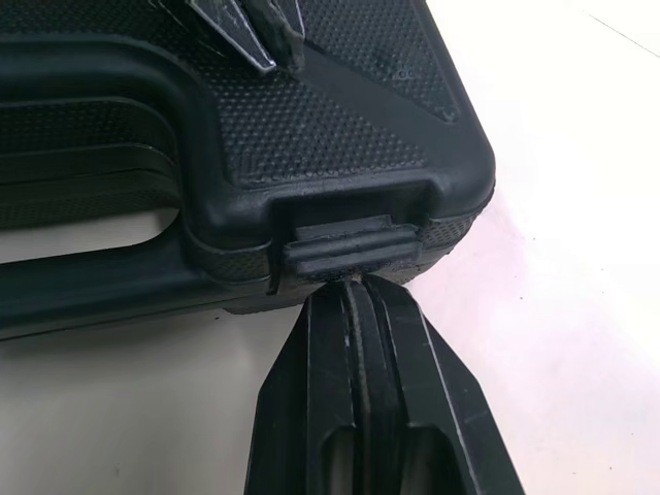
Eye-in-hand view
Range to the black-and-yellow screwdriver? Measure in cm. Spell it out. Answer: not in frame
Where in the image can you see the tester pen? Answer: tester pen not found
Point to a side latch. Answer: (344, 245)
